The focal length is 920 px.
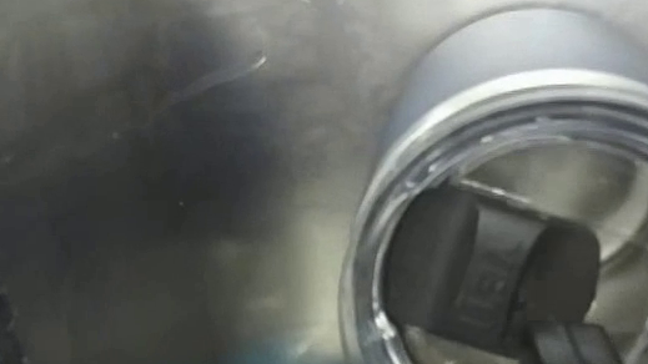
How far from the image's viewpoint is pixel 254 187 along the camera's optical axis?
1.008 feet

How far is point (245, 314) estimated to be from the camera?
31.7cm

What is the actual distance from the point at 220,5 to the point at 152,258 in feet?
0.266

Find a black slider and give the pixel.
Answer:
(487, 271)

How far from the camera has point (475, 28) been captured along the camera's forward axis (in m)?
0.263

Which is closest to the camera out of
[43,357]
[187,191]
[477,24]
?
[43,357]

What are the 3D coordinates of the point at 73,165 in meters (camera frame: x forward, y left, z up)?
(0.218, 0.057, 0.003)

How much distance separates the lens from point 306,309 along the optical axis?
31.8 centimetres

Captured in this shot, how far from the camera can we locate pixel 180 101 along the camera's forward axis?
11.68 inches

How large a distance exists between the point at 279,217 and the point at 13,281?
0.134 m

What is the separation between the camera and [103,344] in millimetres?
222

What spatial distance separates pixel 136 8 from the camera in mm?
265

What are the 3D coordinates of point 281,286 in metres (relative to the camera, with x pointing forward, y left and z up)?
(0.316, 0.014, -0.036)

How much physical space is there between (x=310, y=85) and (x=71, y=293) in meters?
0.113

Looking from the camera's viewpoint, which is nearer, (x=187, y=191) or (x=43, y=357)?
(x=43, y=357)

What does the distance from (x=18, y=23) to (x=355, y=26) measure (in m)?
0.111

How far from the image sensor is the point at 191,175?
1.004 feet

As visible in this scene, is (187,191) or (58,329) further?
(187,191)
